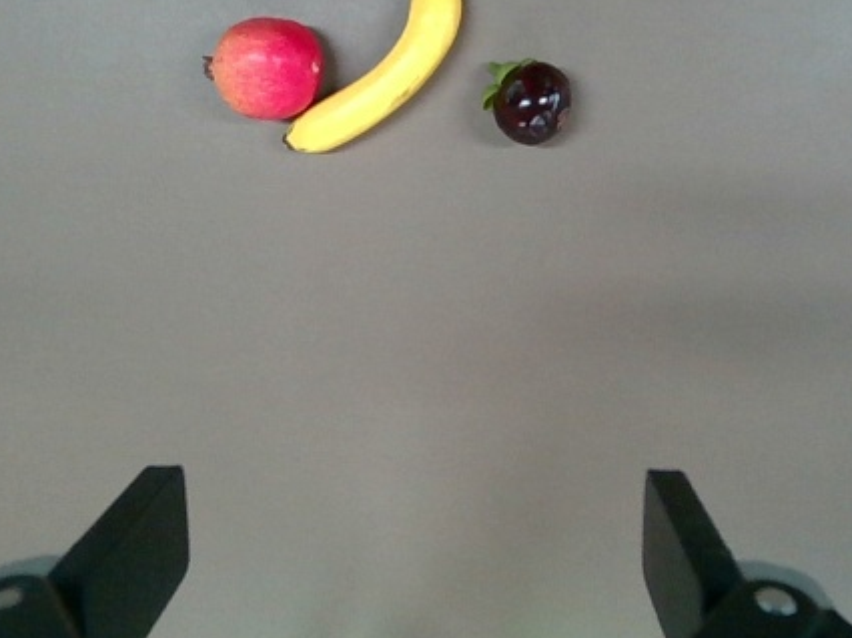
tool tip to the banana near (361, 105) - 45cm
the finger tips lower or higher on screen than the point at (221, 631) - higher
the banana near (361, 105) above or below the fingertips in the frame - above
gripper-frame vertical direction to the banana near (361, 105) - up
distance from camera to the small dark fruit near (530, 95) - 56cm
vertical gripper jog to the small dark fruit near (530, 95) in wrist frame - 11cm up
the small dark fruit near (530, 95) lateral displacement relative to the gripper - 6cm to the right
